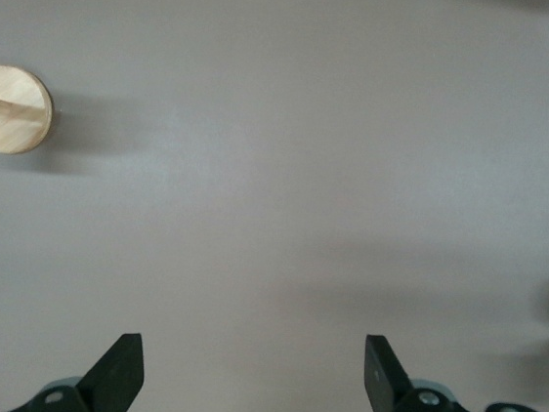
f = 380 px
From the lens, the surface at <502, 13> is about 584 mm away.
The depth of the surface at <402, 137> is 588 mm.
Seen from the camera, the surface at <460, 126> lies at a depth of 588 mm.
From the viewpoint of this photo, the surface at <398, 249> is 593 mm away.
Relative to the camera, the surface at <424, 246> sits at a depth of 593 mm.
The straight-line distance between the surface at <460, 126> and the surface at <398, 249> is 215 mm.
